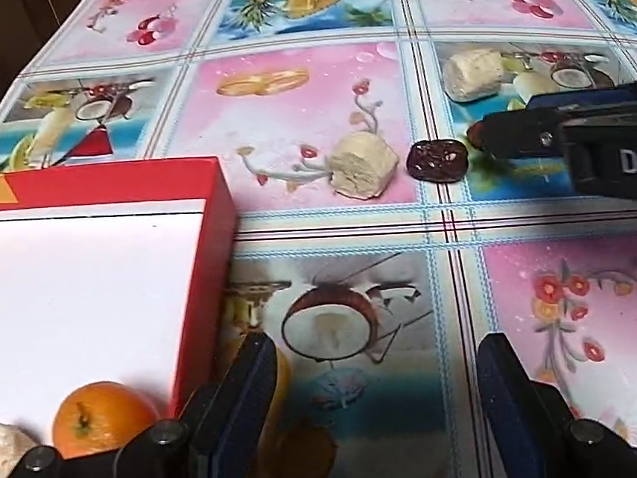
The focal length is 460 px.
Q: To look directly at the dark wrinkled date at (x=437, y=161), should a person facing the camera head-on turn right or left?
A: left
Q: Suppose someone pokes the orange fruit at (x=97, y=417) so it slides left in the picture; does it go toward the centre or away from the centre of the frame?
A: away from the centre
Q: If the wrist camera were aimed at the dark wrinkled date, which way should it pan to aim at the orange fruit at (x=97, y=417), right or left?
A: left
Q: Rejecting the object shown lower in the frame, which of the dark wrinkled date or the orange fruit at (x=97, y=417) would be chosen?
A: the dark wrinkled date
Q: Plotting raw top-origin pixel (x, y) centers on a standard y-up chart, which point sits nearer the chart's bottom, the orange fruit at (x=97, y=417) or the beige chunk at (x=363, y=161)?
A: the beige chunk
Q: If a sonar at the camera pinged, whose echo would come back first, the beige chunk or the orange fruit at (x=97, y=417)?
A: the orange fruit
